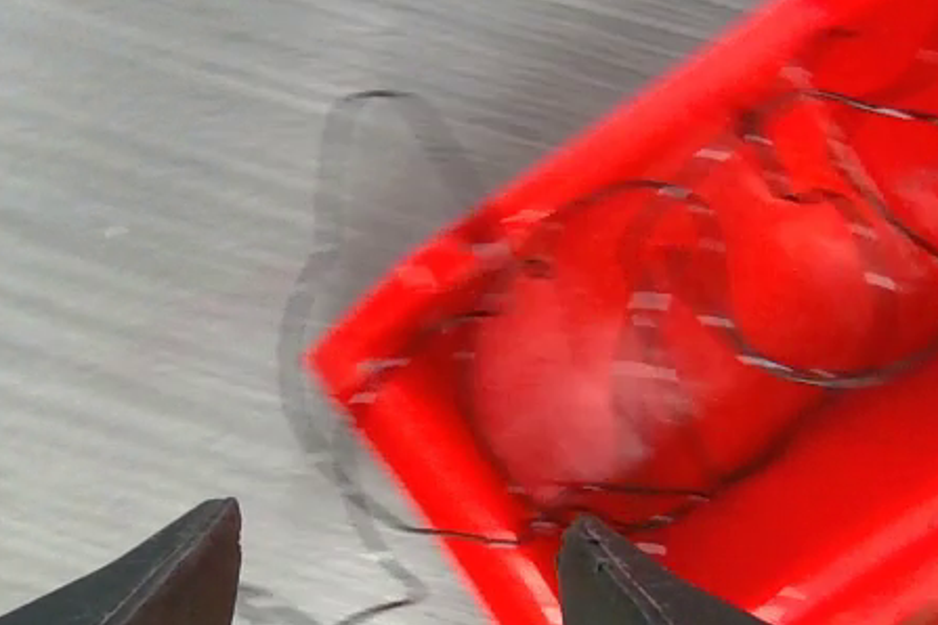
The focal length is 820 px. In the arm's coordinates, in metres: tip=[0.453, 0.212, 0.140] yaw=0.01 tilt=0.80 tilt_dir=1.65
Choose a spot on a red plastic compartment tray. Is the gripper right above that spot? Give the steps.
Red plastic compartment tray: pixel (884, 502)
Where the gripper would land: (417, 471)
Error right in the picture ~ 0.111 m
Error up in the picture ~ -0.002 m
Picture right, in the arm's axes = (cos(yaw), sin(yaw)) = (cos(0.01), sin(0.01)) = (1.000, 0.010)
Picture up, in the arm's axes = (-sin(yaw), cos(yaw)) = (-0.010, 1.000)
Move = error right * picture right + error up * picture up = 0.111 * (1.000, 0.010) + (-0.002) * (-0.010, 1.000) = (0.111, -0.001) m
New position = tip + move = (0.453, 0.212) + (0.111, -0.001) = (0.564, 0.211) m
Length of the move = sqrt(0.111**2 + (-0.001)**2) = 0.111 m
Lined up (within 0.02 m)? 0.111 >= 0.02, so no
